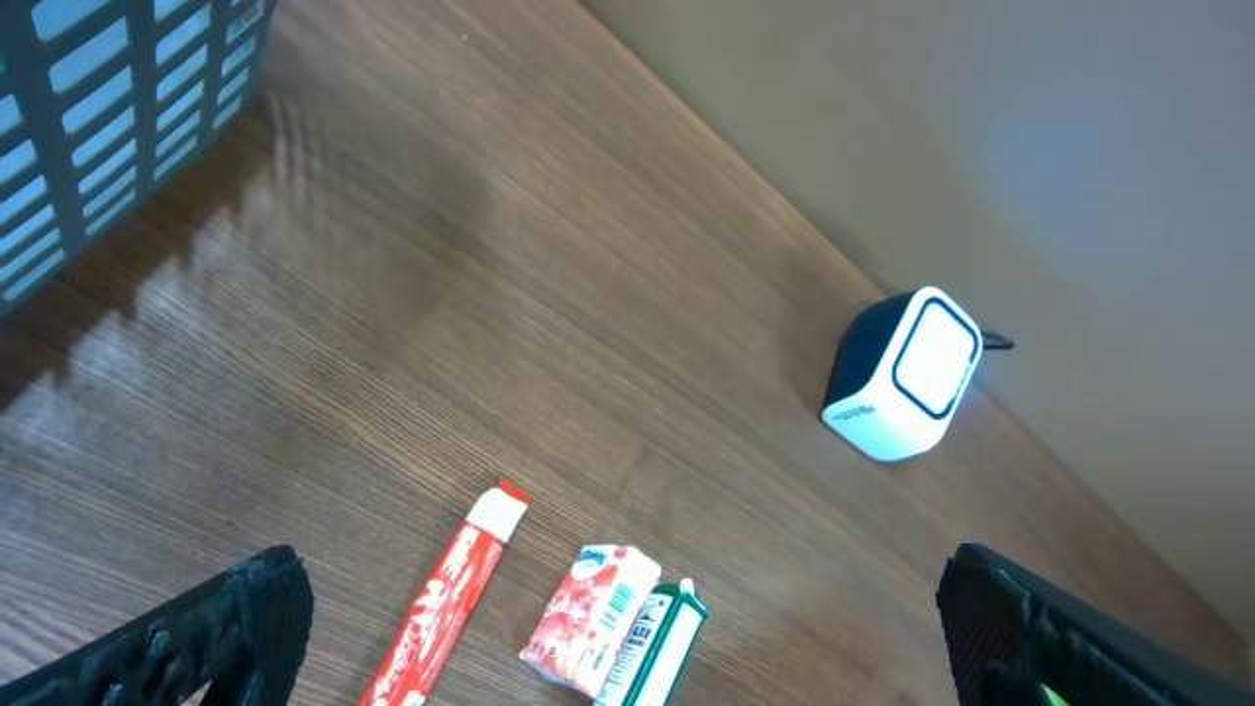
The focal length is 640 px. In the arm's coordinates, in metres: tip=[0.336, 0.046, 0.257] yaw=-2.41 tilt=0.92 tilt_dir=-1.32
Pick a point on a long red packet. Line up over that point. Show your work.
Long red packet: at (451, 591)
Spot straight below the gripper: (346, 571)
Offset right in the picture ≈ 0.052 m
Offset up in the picture ≈ -0.009 m
Picture right, in the arm's axes = (cos(yaw), sin(yaw)) = (cos(-2.41), sin(-2.41)) = (-0.744, -0.668)
Picture up, in the arm's axes = (-sin(yaw), cos(yaw)) = (0.668, -0.744)
Move = offset right × picture right + offset up × picture up = 0.052 × (-0.744, -0.668) + (-0.009) × (0.668, -0.744) = (-0.045, -0.028) m
Goal = tip + move = (0.336, 0.046) + (-0.045, -0.028) = (0.291, 0.018) m
Distance to move = √((-0.045)² + (-0.028)²) = 0.053 m
Lined up before the move (within 0.02 m)? 0.053 ≥ 0.02, so no
